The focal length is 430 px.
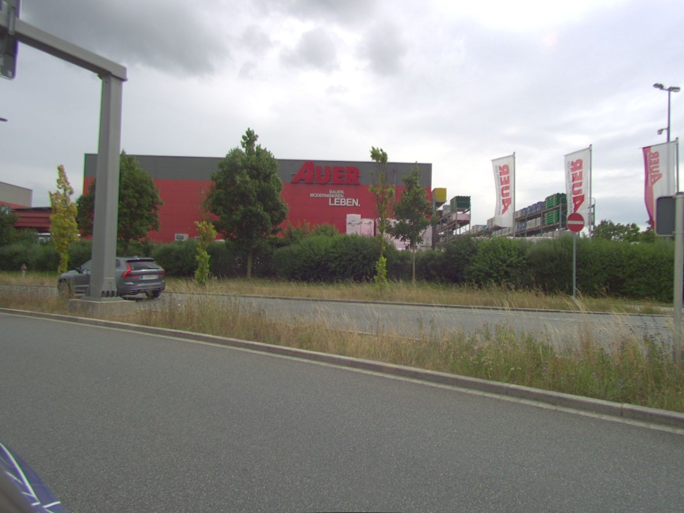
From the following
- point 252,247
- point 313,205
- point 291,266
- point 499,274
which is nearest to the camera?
point 499,274

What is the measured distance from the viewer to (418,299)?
14.8m

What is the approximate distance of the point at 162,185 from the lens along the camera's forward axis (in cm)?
4345

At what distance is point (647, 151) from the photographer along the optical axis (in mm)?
20302

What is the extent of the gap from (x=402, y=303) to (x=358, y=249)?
1017cm

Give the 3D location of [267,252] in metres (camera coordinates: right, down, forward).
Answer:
(-4.92, -0.23, 28.39)

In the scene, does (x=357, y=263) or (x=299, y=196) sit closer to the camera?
(x=357, y=263)

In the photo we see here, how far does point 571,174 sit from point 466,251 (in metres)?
7.07

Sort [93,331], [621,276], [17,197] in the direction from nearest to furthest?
[93,331] < [621,276] < [17,197]

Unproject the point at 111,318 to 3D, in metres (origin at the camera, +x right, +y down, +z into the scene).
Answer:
(-5.45, 1.43, 10.30)

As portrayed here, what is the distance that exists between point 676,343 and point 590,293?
14.2 metres

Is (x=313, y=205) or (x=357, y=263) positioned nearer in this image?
(x=357, y=263)

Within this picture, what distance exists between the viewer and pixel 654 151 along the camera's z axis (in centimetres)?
1997

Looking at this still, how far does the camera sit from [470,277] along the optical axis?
2078 centimetres

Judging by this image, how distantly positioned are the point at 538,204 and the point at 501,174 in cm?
1092

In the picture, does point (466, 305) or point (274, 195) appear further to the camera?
point (274, 195)

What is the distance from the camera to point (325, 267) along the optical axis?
25.2m

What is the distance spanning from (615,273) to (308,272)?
15630 mm

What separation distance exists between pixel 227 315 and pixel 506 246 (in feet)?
48.0

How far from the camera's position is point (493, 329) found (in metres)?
9.25

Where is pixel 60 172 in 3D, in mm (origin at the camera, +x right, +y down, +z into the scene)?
(-16274, -4759, 25198)

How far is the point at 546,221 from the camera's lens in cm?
3154

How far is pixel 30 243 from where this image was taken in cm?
3857
